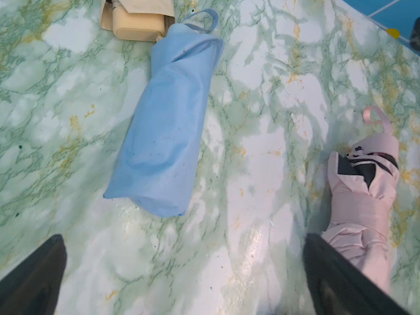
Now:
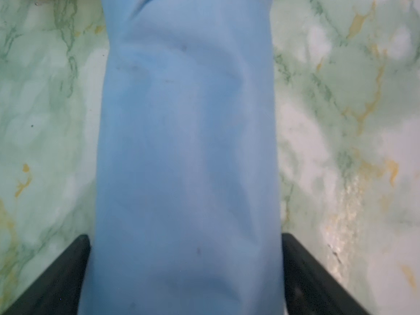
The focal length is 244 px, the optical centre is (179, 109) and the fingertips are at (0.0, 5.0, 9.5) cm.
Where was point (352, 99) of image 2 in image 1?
[234, 121]
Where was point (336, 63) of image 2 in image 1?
[232, 106]
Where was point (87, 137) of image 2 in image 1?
[125, 102]
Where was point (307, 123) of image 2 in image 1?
[216, 125]
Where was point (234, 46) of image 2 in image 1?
[198, 82]
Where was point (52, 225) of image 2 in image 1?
[99, 134]
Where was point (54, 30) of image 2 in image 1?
[120, 53]
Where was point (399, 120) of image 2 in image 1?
[249, 134]
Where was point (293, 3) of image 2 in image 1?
[221, 79]
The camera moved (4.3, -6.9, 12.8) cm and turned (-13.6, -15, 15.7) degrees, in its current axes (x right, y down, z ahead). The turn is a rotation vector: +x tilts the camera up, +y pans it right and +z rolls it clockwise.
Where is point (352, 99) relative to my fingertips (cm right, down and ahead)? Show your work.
In image 1: (234, 121)
Lens distortion: small
With the camera's turn undone = (234, 121) rotated by (13.6, 15, -15.7) degrees = (302, 34)
Parallax in y = 34 - 99 = -65 px
Pixels from centre = 34 - 109 = -75 px
Depth = (focal length * move down - pixels from centre * move ahead) / parallax = (244 * (-6.9) - (-75) * 12.8) / (-65) = (-1683.6 - (-960)) / (-65) = -723.6 / (-65) = 11.1 cm
Right of the camera = (x - centre x) * depth / focal length = (352 - 179) * 11.1 / 244 = 7.9 cm
Down from the camera = (y - centre y) * depth / focal length = (99 - 109) * 11.1 / 244 = -0.5 cm
From the fingertips = (right, down, depth) - fingertips = (7.9, -0.5, 11.1) - (0.0, 5.0, 9.5) = (7.9, -5.5, 1.6) cm
Between the fingers? no
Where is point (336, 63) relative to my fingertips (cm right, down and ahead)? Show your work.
In image 1: (232, 106)
Lens distortion: small, but non-square pixels can throw off triangulation
Depth: about 11.0 cm
Right of the camera: about 7.1 cm
Down from the camera: about -1.9 cm
From the fingertips = (right, down, depth) - fingertips = (7.1, -1.9, 11.0) - (0.0, 5.0, 9.5) = (7.1, -6.9, 1.5) cm
Between the fingers? no
